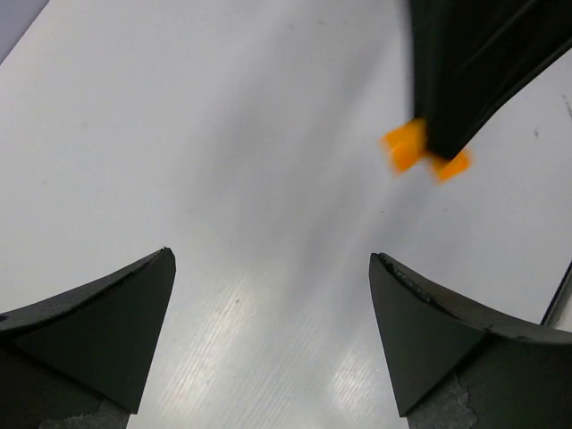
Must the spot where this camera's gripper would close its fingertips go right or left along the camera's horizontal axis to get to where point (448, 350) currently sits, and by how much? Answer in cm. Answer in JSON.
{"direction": "right", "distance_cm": 4.4}

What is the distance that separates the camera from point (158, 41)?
0.429 m

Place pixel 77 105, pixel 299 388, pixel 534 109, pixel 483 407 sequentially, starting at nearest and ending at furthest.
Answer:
1. pixel 483 407
2. pixel 299 388
3. pixel 534 109
4. pixel 77 105

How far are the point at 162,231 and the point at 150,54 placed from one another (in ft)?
0.729

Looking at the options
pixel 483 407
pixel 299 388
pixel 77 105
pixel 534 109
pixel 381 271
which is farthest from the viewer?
pixel 77 105

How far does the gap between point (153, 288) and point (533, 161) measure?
41.8 cm

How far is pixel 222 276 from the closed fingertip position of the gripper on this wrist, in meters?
0.244

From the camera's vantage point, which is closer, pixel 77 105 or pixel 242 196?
pixel 242 196

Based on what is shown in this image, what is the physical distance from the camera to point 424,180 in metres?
0.383

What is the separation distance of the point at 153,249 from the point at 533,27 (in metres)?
0.371

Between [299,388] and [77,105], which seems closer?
[299,388]

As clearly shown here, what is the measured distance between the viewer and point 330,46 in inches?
16.34

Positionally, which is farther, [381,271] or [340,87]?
[340,87]

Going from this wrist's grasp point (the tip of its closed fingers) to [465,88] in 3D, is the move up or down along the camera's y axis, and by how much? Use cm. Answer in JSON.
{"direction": "up", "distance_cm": 6.4}

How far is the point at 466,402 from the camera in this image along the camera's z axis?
0.240ft

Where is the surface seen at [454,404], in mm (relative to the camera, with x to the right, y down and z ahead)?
(38, 42, 78)

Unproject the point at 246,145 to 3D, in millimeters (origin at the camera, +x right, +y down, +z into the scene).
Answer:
(-44, -82, 402)

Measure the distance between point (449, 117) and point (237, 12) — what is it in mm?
388

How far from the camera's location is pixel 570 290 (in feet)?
1.164

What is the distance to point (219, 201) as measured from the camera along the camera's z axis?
0.393 metres

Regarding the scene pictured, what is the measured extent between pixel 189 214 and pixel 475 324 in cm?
35.2

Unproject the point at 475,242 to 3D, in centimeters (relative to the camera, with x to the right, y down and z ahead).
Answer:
(20.3, 2.8, 37.0)

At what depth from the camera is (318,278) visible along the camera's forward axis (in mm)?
374

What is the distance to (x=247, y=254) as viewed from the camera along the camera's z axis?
15.05 inches

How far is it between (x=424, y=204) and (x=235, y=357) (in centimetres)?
26.0

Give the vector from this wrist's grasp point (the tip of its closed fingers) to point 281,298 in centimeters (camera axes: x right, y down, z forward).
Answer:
(0.3, 6.9, 22.3)

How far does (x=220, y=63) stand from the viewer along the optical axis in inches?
16.53
